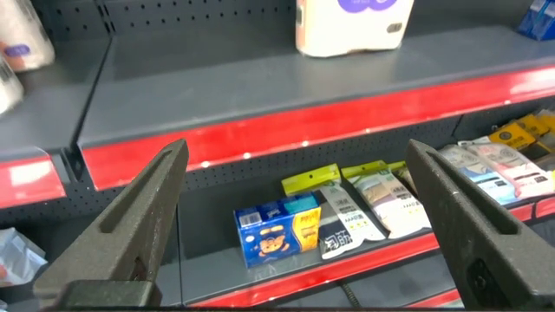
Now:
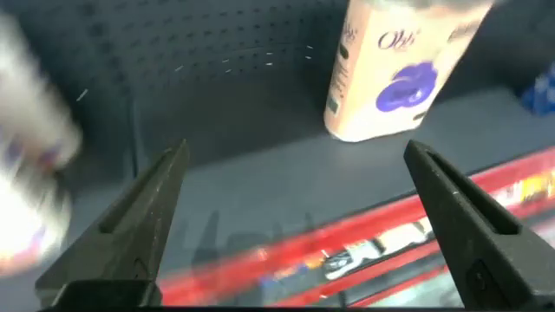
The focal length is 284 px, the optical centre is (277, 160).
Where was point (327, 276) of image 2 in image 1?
[323, 256]
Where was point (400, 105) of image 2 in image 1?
[367, 5]
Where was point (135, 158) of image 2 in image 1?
[100, 68]
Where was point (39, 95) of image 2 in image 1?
out of view
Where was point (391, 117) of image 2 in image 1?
[361, 21]
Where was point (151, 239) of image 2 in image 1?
on the gripper
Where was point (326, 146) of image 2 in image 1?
[294, 59]
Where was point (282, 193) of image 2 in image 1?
[237, 87]
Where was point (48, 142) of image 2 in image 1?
[15, 40]
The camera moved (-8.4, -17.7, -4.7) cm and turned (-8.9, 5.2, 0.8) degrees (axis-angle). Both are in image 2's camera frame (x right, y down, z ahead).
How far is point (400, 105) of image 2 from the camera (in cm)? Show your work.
Match in image 1: (367, 5)
Lens distortion: small
Corrected for the turn = (367, 5) rotated by (8.9, -5.2, -0.8) degrees = (345, -54)
Disparity in y = -54 - 105 = -159 px
Pixels from centre = -54 - 160 = -214 px
Depth = (focal length × move down - pixels from centre × move ahead) / disparity = (284 × (-17.7) - (-214) × (-4.7)) / (-159) = (-5026.8 - 1005.8) / (-159) = -6032.6 / (-159) = 37.9 cm
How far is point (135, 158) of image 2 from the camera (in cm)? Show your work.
Match in image 1: (100, 68)
Lens distortion: small
Corrected for the turn = (100, 68) rotated by (8.9, -5.2, -0.8) degrees = (46, 11)
Disparity in y = 11 - 158 = -147 px
Pixels from centre = 11 - 160 = -149 px
Depth = (focal length × move down - pixels from centre × move ahead) / disparity = (284 × (-17.7) - (-149) × (-4.7)) / (-147) = (-5026.8 - 700.3) / (-147) = -5727.1 / (-147) = 39.0 cm
